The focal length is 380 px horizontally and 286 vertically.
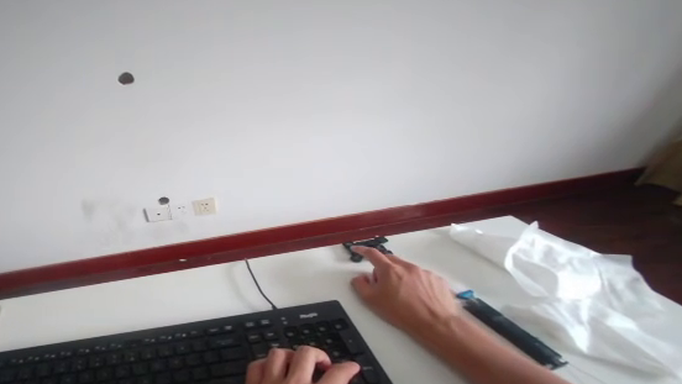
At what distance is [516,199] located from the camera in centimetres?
214.3

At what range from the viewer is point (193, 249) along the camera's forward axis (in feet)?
5.05

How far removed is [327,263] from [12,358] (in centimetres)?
43.1

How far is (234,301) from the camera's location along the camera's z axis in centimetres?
47.0

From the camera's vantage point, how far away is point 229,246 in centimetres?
161.3

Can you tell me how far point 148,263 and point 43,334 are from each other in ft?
3.95

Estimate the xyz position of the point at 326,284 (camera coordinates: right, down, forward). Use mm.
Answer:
(-20, 165, 523)

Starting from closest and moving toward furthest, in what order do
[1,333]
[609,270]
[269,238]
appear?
1. [1,333]
2. [609,270]
3. [269,238]

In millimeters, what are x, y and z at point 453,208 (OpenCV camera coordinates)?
(503, 117, 2133)

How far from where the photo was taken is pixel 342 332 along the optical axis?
443 mm

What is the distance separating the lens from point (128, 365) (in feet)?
1.14

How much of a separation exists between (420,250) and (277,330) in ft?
0.94

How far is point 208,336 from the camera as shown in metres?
0.40

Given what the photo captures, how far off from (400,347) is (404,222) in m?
1.60

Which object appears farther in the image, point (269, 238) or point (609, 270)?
point (269, 238)

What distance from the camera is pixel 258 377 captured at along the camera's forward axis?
335 millimetres

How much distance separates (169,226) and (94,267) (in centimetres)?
41.4

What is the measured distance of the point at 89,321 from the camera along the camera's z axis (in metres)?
0.40

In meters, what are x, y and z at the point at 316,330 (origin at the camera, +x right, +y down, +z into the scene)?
(-0.028, 0.211, 0.442)

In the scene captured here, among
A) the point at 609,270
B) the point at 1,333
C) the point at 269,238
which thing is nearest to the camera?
the point at 1,333

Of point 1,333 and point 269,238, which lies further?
point 269,238

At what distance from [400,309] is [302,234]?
136.0cm
